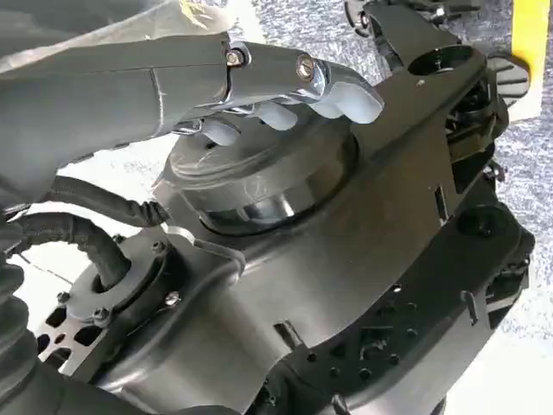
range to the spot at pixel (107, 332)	19.0 cm
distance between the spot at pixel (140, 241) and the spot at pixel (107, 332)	6.4 cm
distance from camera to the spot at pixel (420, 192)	25.3 cm
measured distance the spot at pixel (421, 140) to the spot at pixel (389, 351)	18.2 cm
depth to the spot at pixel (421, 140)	24.0 cm
